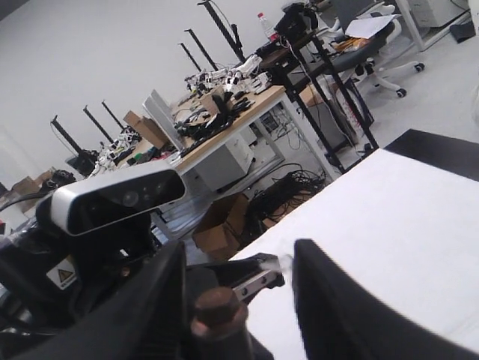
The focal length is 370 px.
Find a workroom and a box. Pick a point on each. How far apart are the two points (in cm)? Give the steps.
Workroom: pixel (238, 180), depth ≈ 331.8 cm
Box: pixel (217, 234), depth ≈ 211.1 cm
Offset across the image ≈ 27.8 cm
Depth offset = 331.8 − 211.1 = 120.7 cm
Distance = √(offset across the image² + depth offset²) = √(27.8² + 120.7²) = 123.9 cm
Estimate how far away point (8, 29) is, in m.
4.547
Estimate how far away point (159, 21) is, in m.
4.632
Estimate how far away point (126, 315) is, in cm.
7.4
